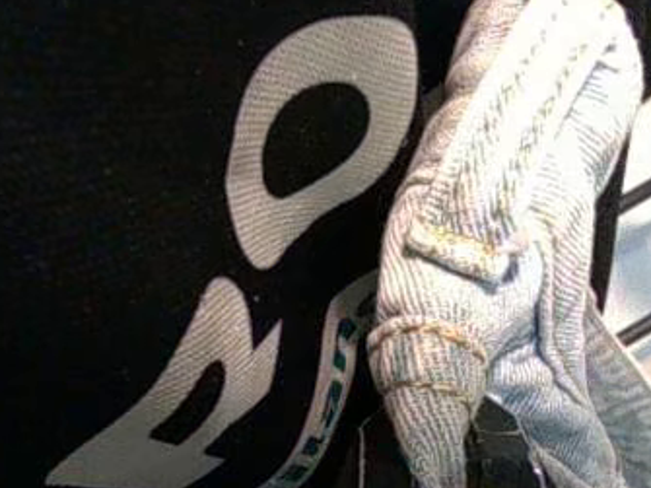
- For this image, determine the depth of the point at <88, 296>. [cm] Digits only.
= 8
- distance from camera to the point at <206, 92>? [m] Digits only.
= 0.08
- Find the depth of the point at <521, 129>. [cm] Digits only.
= 9
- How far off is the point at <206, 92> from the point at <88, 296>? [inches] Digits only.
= 1
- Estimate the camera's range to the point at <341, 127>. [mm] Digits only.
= 89
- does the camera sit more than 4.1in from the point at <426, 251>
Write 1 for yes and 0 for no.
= 0
